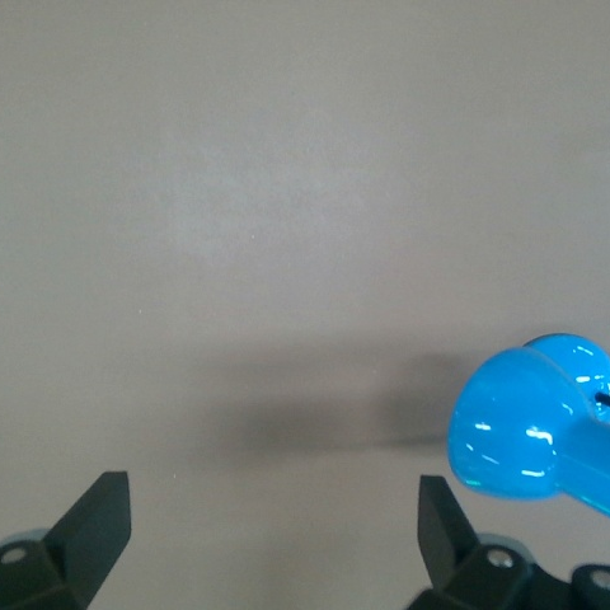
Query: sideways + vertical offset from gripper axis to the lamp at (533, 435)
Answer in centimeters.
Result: right by 15.8 centimeters / down by 4.3 centimeters
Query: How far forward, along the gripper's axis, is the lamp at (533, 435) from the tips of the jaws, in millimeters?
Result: 153 millimeters
